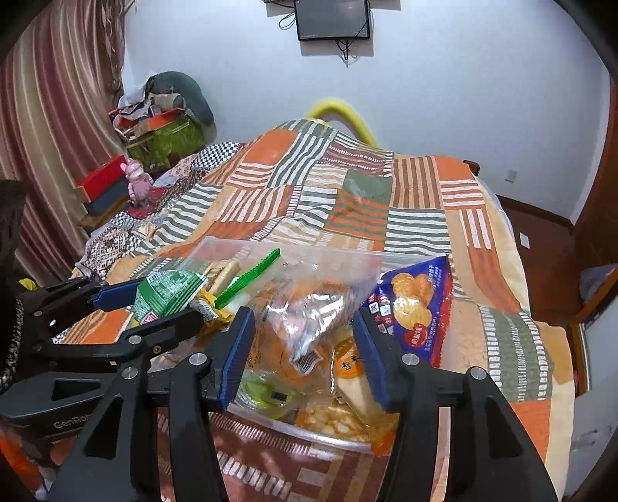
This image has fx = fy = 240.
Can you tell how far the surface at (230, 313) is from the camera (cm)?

Around 16.7 cm.

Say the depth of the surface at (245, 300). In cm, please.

The depth is 17.0 cm.

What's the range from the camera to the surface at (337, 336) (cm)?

Roughly 12.4 cm.

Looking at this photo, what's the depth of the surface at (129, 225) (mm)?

677 mm from the camera.

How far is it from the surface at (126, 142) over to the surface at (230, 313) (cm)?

Roughly 181.3 cm in a straight line.

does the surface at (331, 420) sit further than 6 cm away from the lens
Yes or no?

Yes

